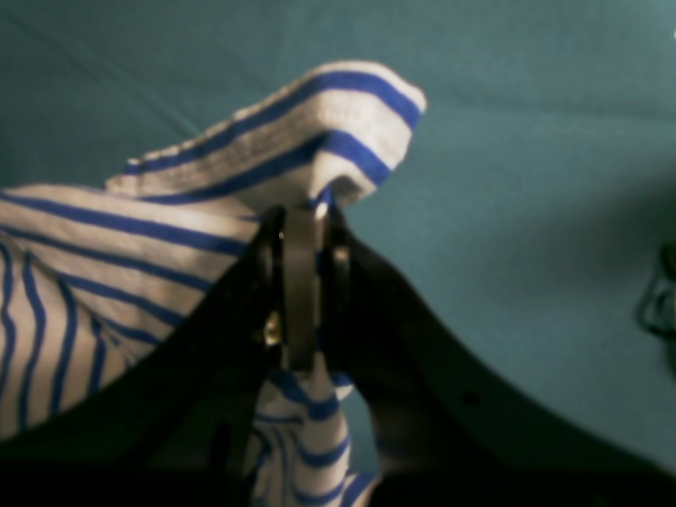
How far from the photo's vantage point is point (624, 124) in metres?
0.190

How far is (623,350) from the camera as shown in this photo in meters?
0.185

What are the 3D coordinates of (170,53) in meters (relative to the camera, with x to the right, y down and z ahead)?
(-0.087, -0.104, 0.195)

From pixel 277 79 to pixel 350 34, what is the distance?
4.3cm

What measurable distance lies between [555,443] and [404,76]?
18.0 centimetres

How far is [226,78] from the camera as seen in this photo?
0.193 meters

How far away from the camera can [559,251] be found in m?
0.188

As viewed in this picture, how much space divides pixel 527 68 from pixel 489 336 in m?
0.130

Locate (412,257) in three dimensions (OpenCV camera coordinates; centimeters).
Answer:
(3.5, 0.2, 18.9)

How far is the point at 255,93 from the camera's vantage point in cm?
19.2

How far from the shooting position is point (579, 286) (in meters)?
0.187

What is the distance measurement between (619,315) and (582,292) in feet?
0.063

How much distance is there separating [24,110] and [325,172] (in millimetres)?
193

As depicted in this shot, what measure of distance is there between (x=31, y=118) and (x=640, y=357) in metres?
0.326

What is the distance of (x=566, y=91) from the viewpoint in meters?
0.191

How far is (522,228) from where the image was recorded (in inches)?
7.44

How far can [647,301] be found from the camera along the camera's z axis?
0.186 meters

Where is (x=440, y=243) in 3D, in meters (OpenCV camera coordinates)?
(0.049, -0.005, 0.189)
